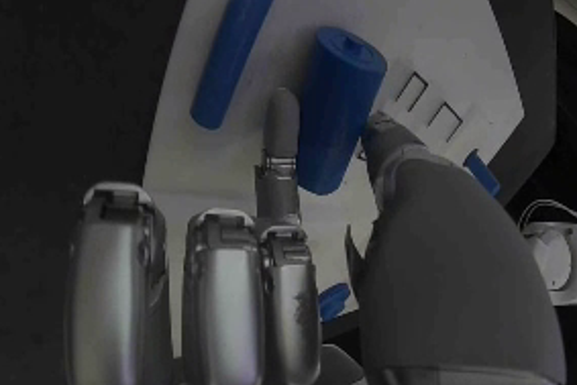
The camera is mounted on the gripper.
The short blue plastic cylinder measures 29 mm across.
